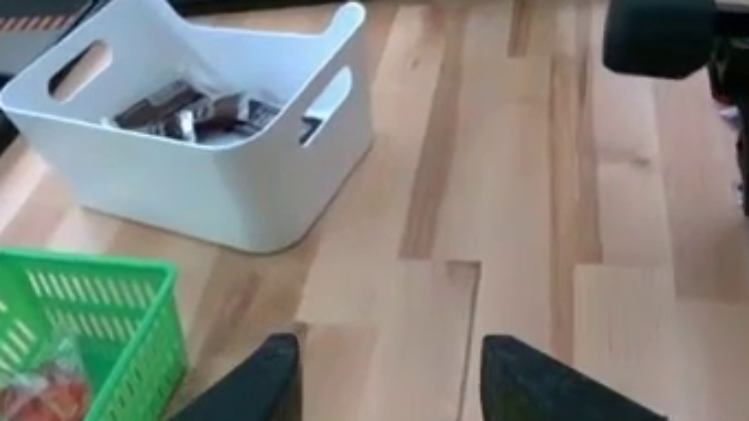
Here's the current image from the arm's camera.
### Does the white bin at (241, 192) have a width below 410 mm? Write 1 for yes and 0 for no.
1

### To place the white bin at (241, 192) at the horizontal centre of the image, should we move it left or right?
Right

